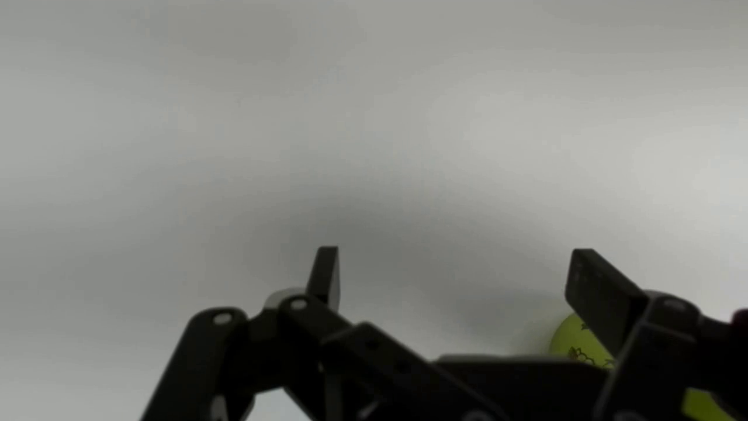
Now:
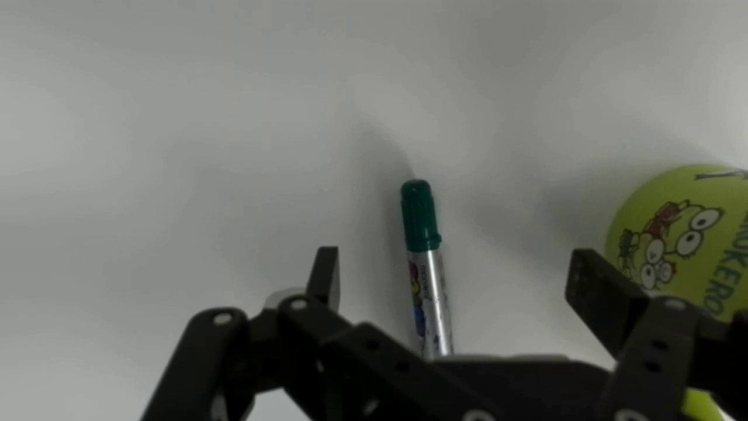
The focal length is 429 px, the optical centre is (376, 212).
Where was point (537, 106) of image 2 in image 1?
[490, 310]
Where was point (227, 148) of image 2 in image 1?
hidden
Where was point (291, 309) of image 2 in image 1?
on the gripper
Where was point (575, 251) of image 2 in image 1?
on the gripper
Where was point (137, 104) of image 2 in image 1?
hidden
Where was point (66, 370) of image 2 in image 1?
out of view
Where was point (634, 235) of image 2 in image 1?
hidden
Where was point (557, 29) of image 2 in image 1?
[487, 271]
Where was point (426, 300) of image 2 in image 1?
out of view
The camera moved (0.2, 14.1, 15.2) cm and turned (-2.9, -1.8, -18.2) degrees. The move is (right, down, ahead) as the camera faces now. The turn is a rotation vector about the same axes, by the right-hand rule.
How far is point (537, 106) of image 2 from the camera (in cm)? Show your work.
Match in image 1: (490, 310)
Lens distortion: small
Without the rotation = (490, 310) rotated by (2.9, 1.8, 18.2) degrees = (470, 321)
Parallax in y = 321 − 106 = 215 px
Pixels from centre = 321 − 212 = 109 px
Depth = (focal length × move down − pixels from centre × move ahead) / parallax = (429 × 14.1 − 109 × 15.2) / 215 = (6048.9 − 1656.8) / 215 = 4392.1 / 215 = 20.4 cm
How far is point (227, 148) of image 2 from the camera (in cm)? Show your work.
Match in image 1: hidden, so can't triangulate
Estimated depth ≈ 21.6 cm
